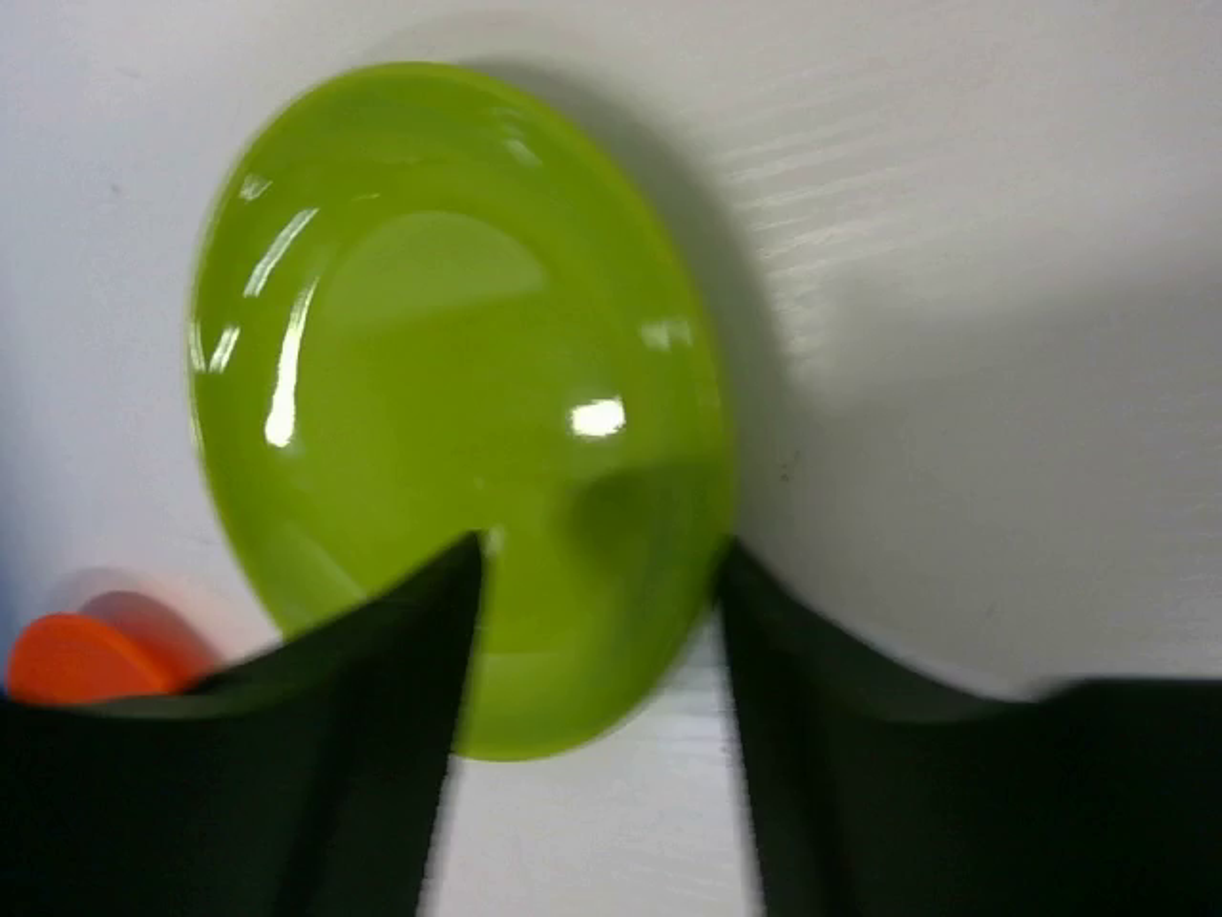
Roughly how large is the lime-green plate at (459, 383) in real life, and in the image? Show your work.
Real size ≈ 14.8 cm
Edges: (384, 65), (536, 758)
Apparent size = √((536 − 384)² + (758 − 65)²) = 709 px
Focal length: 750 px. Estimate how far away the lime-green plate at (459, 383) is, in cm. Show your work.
Depth = focal length × real size ÷ apparent size = 750 × 14.8 ÷ 709 = 15.7 cm
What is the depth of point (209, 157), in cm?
19.7
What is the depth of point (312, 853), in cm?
6.8
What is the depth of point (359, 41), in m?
0.166
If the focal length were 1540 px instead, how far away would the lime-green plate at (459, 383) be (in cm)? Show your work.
Depth = focal length × real size ÷ apparent size = 1540 × 14.8 ÷ 709 = 32.1 cm
